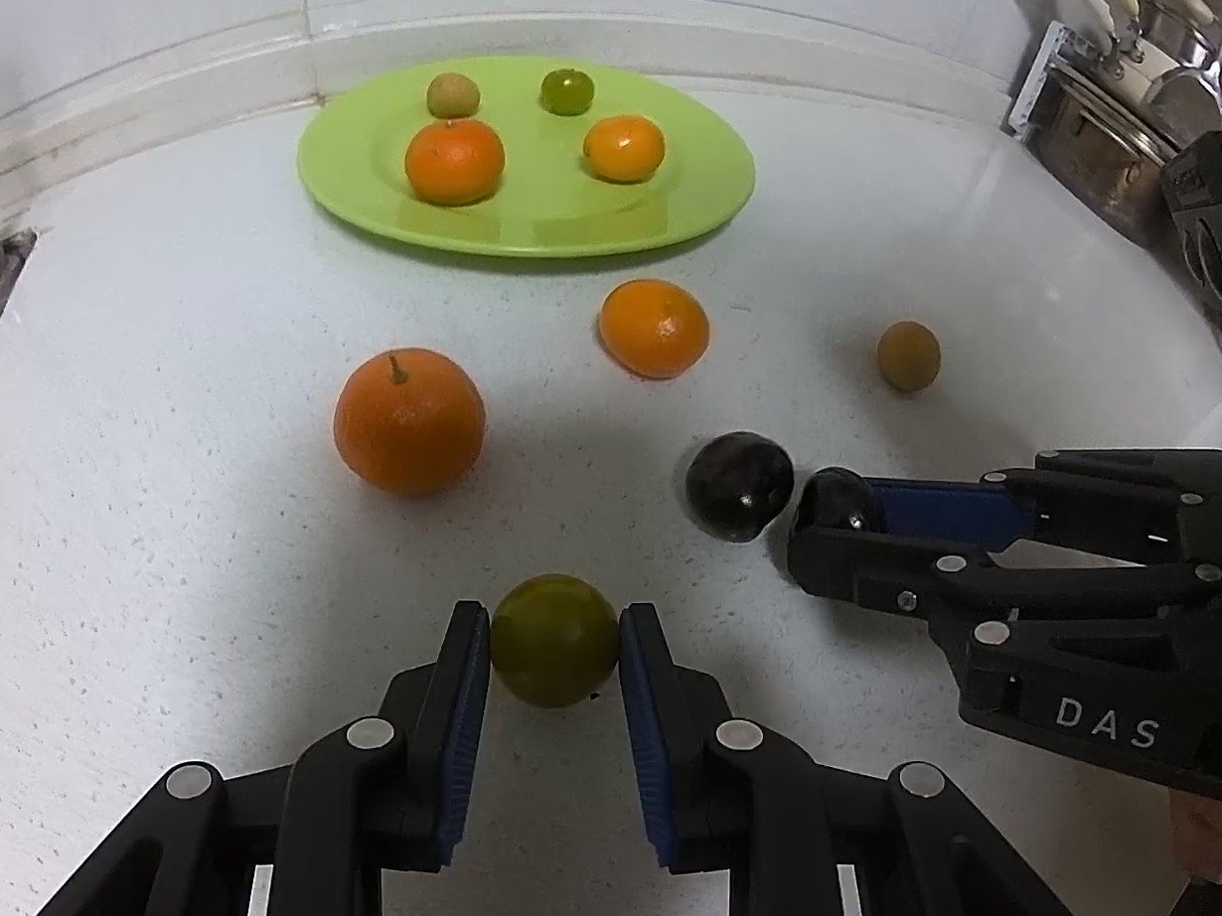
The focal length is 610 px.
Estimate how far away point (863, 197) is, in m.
0.298
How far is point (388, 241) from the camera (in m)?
0.230
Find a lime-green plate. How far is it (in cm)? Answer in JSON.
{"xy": [551, 206], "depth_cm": 24.3}
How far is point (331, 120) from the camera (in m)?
0.258
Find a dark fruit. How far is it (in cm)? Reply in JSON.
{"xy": [739, 479], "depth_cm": 14.9}
